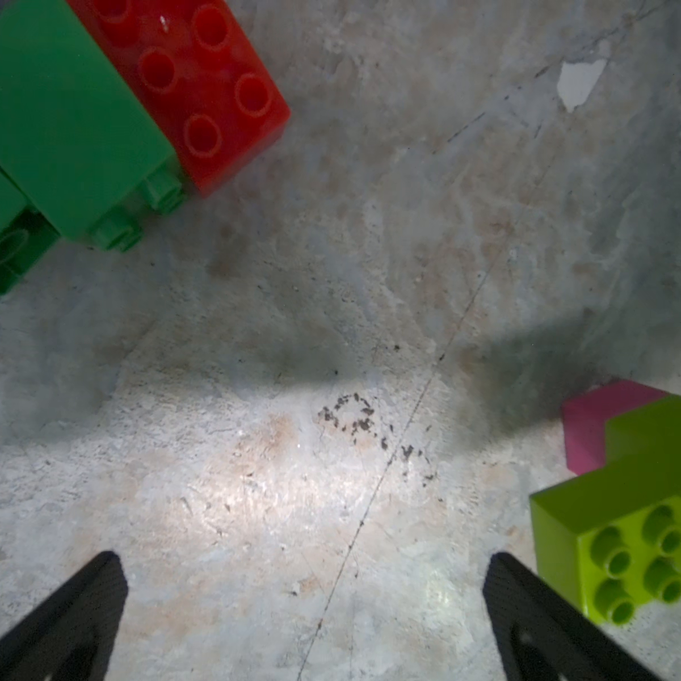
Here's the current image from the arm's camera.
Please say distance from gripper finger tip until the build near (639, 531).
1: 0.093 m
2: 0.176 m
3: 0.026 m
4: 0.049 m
1: 0.093 m
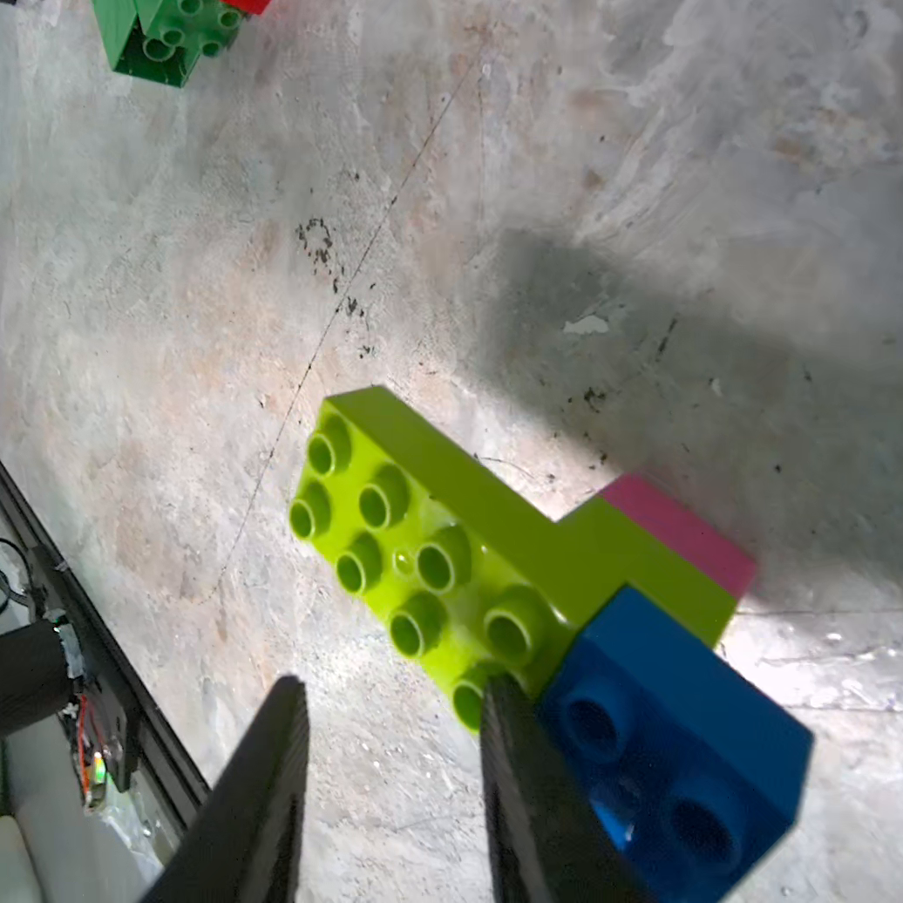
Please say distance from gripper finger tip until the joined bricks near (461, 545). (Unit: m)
0.028 m
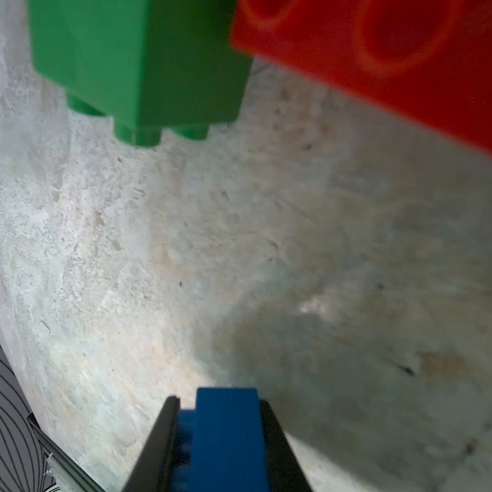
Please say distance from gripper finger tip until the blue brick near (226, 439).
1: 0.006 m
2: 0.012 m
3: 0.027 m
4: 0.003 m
3: 0.027 m
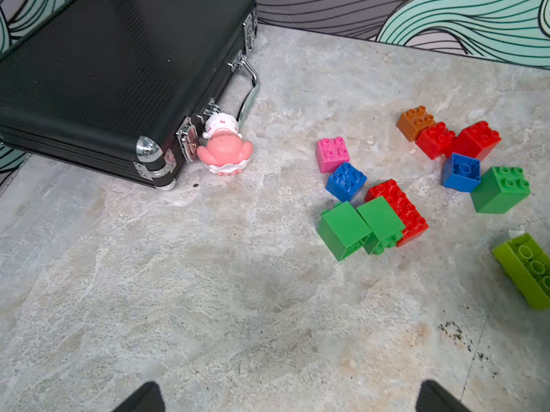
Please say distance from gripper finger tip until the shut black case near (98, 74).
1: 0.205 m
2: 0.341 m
2: 0.341 m
